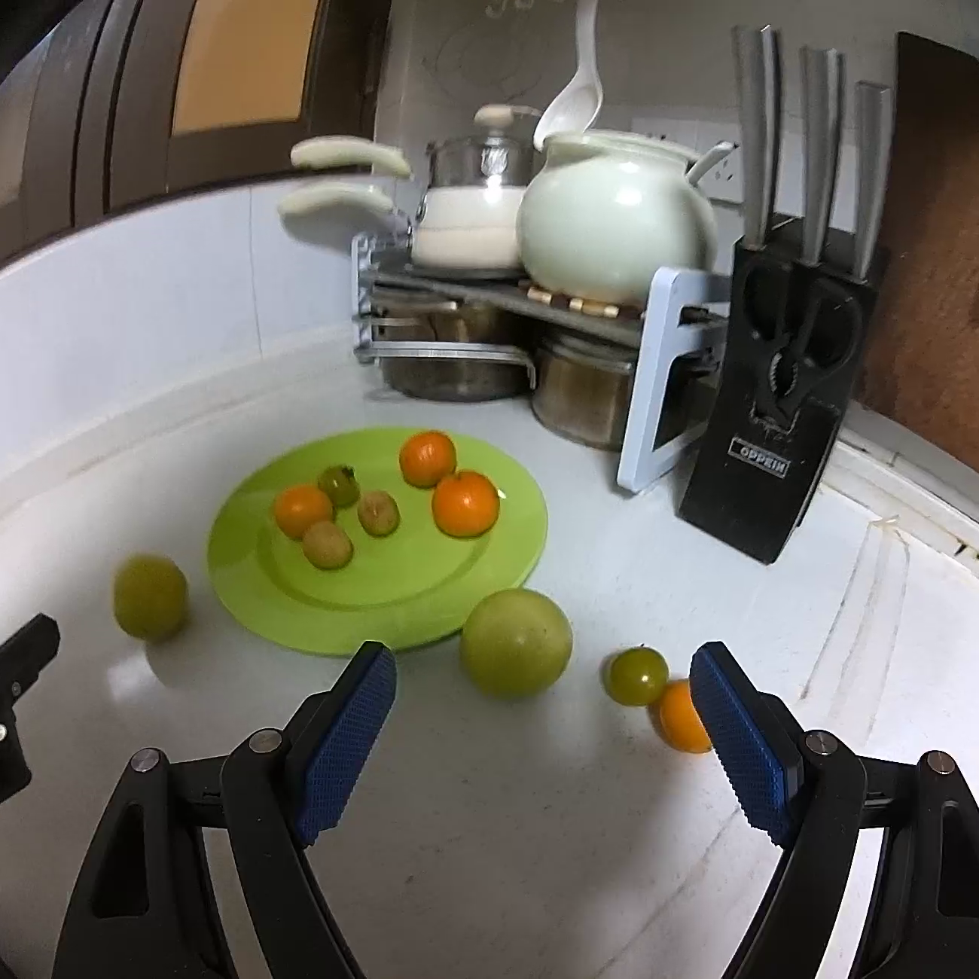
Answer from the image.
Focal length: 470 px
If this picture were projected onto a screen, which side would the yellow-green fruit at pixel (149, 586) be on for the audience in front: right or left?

left

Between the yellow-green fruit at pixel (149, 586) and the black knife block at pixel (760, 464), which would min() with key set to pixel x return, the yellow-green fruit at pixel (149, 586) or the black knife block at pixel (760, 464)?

the yellow-green fruit

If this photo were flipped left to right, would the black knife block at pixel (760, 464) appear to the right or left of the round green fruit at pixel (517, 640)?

left

